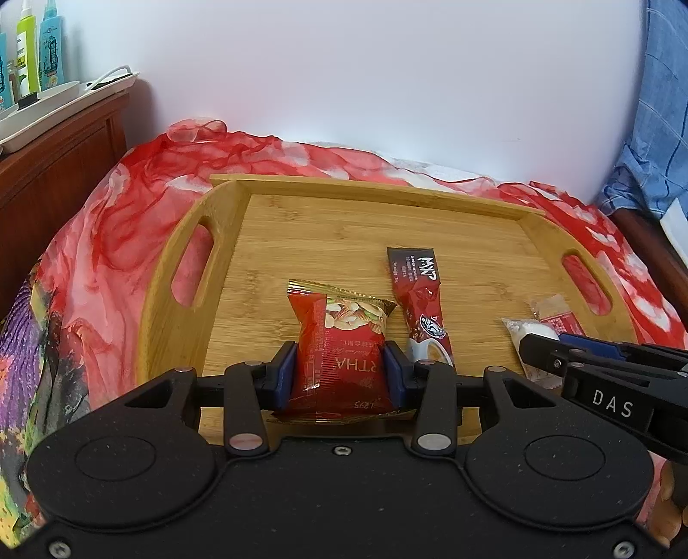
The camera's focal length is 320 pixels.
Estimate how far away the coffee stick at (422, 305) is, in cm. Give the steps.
True size ≈ 2.5 cm
Endpoints: (402, 309), (440, 302)
Apparent size = √((440 - 402)² + (309 - 302)²) = 39 px
Depth = focal length · true size / apparent size = 320 · 2.5 / 39 = 20.5 cm
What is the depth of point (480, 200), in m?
0.328
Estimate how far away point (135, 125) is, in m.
0.469
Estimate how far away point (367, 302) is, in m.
0.159
